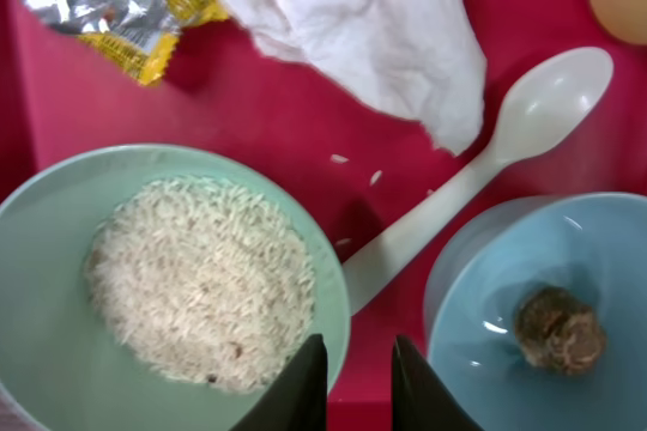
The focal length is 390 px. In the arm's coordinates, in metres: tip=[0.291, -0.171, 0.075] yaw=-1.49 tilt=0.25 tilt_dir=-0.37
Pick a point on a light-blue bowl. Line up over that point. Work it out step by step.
Light-blue bowl: pixel (627, 250)
Going straight down, the gripper lands at: (340, 250)
Gap right in the image: about 0.127 m
Gap up in the image: about 0.002 m
Image right, in the arm's axes = (cos(yaw), sin(yaw)) = (cos(-1.49), sin(-1.49)) = (0.081, -0.997)
Image up, in the arm's axes = (-sin(yaw), cos(yaw)) = (0.997, 0.081)
Move = gap right * image right + gap up * image up = 0.127 * (0.081, -0.997) + 0.002 * (0.997, 0.081) = (0.012, -0.126) m
Goal = tip + move = (0.291, -0.171) + (0.012, -0.126) = (0.303, -0.297) m
Distance to move = sqrt(0.012^2 + (-0.126)^2) = 0.127 m
Already lined up (within 0.02 m)? 0.127 >= 0.02, so no
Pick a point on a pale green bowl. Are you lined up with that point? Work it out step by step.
Pale green bowl: pixel (50, 240)
Going straight down, the gripper lands at: (340, 250)
Gap right in the image: about -0.103 m
Gap up in the image: about 0.014 m
Image right, in the arm's axes = (cos(yaw), sin(yaw)) = (cos(-1.49), sin(-1.49)) = (0.081, -0.997)
Image up, in the arm's axes = (-sin(yaw), cos(yaw)) = (0.997, 0.081)
Move = gap right * image right + gap up * image up = -0.103 * (0.081, -0.997) + 0.014 * (0.997, 0.081) = (0.006, 0.104) m
Goal = tip + move = (0.291, -0.171) + (0.006, 0.104) = (0.297, -0.067) m
Distance to move = sqrt(0.006^2 + 0.104^2) = 0.104 m
Lined up (within 0.02 m)? 0.104 >= 0.02, so no
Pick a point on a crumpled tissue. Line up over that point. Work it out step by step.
Crumpled tissue: pixel (374, 48)
Going straight down, the gripper lands at: (340, 250)
Gap right in the image: about 0.012 m
Gap up in the image: about 0.080 m
Image right, in the arm's axes = (cos(yaw), sin(yaw)) = (cos(-1.49), sin(-1.49)) = (0.081, -0.997)
Image up, in the arm's axes = (-sin(yaw), cos(yaw)) = (0.997, 0.081)
Move = gap right * image right + gap up * image up = 0.012 * (0.081, -0.997) + 0.080 * (0.997, 0.081) = (0.081, -0.005) m
Goal = tip + move = (0.291, -0.171) + (0.081, -0.005) = (0.372, -0.176) m
Distance to move = sqrt(0.081^2 + (-0.005)^2) = 0.081 m
Already lined up (within 0.02 m)? 0.081 >= 0.02, so no
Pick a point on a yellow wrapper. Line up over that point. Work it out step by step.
Yellow wrapper: pixel (135, 35)
Going straight down, the gripper lands at: (340, 250)
Gap right in the image: about -0.069 m
Gap up in the image: about 0.084 m
Image right, in the arm's axes = (cos(yaw), sin(yaw)) = (cos(-1.49), sin(-1.49)) = (0.081, -0.997)
Image up, in the arm's axes = (-sin(yaw), cos(yaw)) = (0.997, 0.081)
Move = gap right * image right + gap up * image up = -0.069 * (0.081, -0.997) + 0.084 * (0.997, 0.081) = (0.078, 0.076) m
Goal = tip + move = (0.291, -0.171) + (0.078, 0.076) = (0.369, -0.095) m
Distance to move = sqrt(0.078^2 + 0.076^2) = 0.109 m
Already lined up (within 0.02 m)? 0.109 >= 0.02, so no
